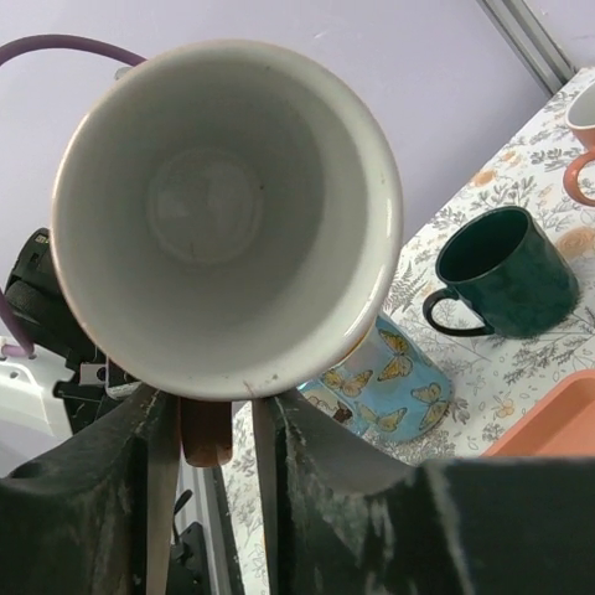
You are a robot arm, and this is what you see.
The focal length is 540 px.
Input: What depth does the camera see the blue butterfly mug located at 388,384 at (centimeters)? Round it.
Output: Roughly 46 centimeters from the viewpoint.
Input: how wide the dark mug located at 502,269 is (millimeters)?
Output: My estimate is 111 millimeters.
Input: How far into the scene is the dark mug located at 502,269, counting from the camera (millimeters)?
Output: I'd say 427 millimeters.
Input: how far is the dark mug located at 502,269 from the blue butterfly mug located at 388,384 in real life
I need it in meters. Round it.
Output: It's about 0.13 meters.
